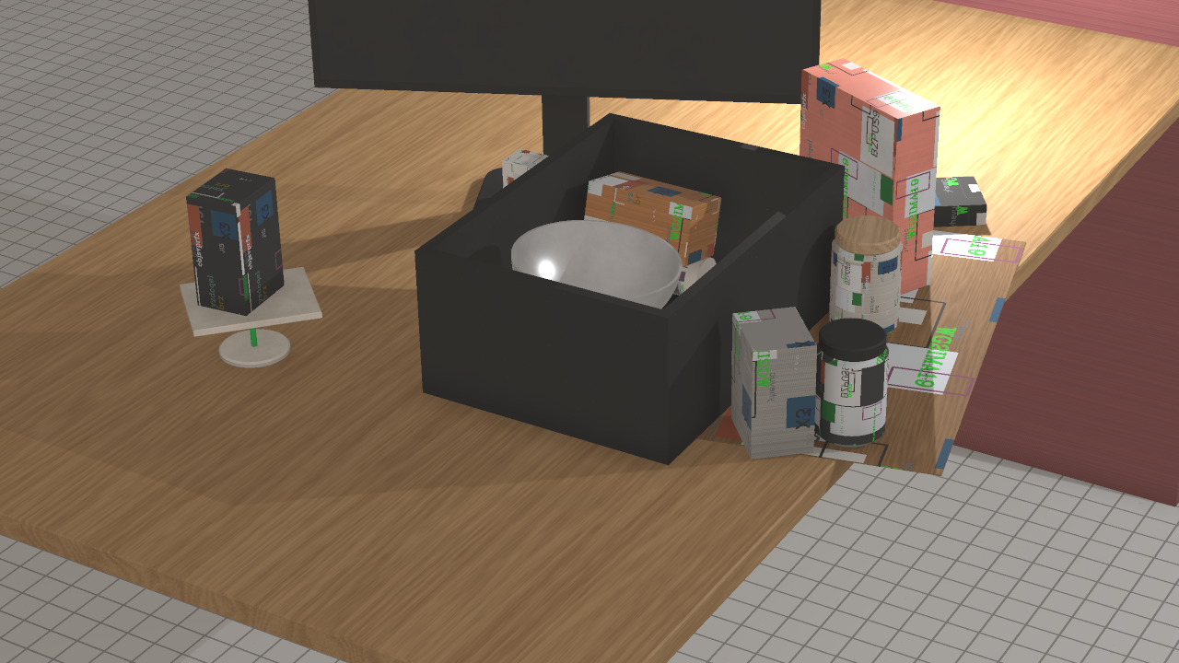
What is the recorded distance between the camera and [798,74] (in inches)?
112.72

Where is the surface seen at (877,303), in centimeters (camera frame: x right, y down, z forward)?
(31.5, -3.1, 265.9)

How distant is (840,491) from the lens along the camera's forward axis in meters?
3.79

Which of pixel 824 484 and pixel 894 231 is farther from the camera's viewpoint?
pixel 894 231

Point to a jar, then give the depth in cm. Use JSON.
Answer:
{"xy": [866, 271], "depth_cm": 263.9}

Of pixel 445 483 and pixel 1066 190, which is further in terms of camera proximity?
pixel 1066 190

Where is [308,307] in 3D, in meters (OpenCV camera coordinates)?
(-0.304, -0.026, 2.631)

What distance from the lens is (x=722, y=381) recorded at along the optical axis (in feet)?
8.30

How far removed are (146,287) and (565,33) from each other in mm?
573

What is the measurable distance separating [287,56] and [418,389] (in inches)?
113.38

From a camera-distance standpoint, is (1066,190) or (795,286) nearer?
(795,286)

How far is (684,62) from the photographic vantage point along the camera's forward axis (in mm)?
2873

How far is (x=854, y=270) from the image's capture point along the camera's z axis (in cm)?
264.2

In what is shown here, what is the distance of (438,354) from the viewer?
256.2cm

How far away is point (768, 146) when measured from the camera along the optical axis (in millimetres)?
3135

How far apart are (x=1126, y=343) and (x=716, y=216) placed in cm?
114.0

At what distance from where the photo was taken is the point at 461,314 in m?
2.52

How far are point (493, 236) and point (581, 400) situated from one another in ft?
0.79

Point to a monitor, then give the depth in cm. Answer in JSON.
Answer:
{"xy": [568, 52], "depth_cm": 288.6}
